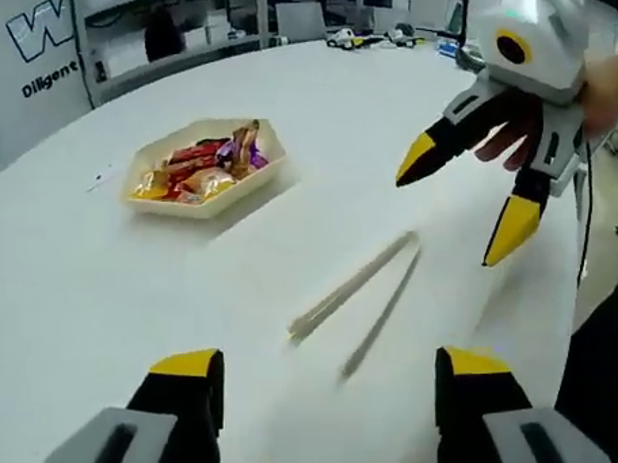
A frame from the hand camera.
Q: Is the round white table located at <90, 295> or point <260, 46> the nearer one?
A: the round white table located at <90, 295>
Q: which is deeper point <308, 317> or point <367, 41>
A: point <367, 41>
Q: the camera and point <433, 435> less than 80 mm apart? Answer yes or no.
A: no
Q: What's the depth of point <468, 156> in this frame (millimeters)?
A: about 369 mm
Q: Point <468, 156> from the round white table located at <90, 295>, distance (millimeters)?
A: about 506 mm
